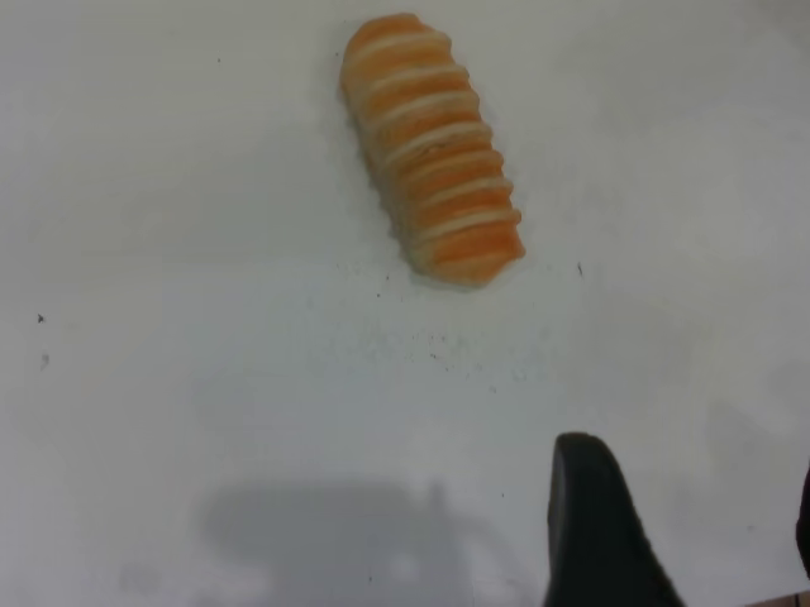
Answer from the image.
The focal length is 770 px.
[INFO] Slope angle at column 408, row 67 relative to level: 9 degrees
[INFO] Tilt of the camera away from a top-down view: 16 degrees
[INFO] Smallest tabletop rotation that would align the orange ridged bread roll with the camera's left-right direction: 70 degrees
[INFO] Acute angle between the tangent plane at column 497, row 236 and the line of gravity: 65 degrees
